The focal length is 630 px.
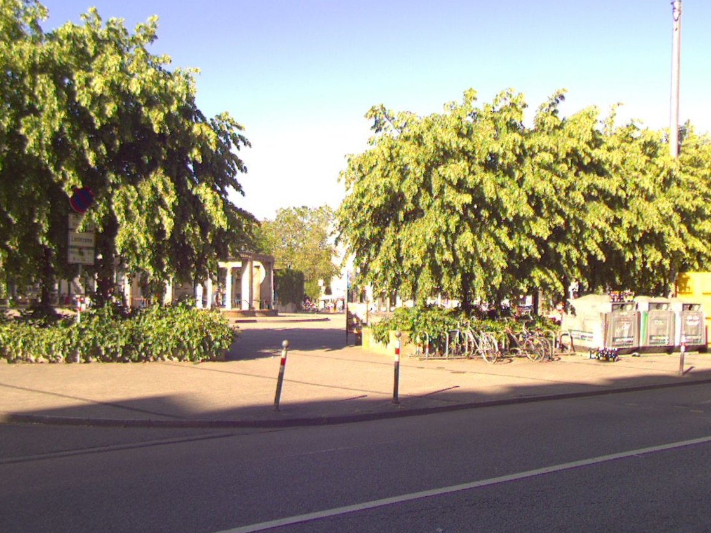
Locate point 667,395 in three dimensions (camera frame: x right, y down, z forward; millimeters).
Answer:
(5197, 2083, 10800)

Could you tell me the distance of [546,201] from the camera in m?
17.4

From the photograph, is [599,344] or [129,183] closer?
[129,183]

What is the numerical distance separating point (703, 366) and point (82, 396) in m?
13.5

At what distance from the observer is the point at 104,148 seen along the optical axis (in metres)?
13.0

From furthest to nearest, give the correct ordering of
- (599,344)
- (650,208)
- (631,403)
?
(650,208) → (599,344) → (631,403)

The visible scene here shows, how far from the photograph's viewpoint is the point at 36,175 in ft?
40.5

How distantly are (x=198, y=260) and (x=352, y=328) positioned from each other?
607cm

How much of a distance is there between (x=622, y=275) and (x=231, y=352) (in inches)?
503

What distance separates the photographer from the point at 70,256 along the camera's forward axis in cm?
1295

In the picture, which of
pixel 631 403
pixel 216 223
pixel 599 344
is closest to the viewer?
pixel 631 403

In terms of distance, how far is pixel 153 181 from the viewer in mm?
12910

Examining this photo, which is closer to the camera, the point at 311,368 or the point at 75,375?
the point at 75,375

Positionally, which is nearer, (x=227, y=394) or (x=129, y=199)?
(x=227, y=394)

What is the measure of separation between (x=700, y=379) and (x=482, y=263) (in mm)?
5398

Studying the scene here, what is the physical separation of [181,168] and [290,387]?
608 centimetres

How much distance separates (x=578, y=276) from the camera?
1863 cm

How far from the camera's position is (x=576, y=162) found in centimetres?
1864

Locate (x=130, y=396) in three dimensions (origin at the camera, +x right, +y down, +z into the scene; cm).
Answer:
(-328, 183, 886)

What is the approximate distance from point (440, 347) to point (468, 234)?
115 inches

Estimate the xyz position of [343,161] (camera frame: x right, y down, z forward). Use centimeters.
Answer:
(-35, -275, 1720)

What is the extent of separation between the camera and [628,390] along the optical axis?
1158 cm

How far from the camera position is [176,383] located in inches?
401
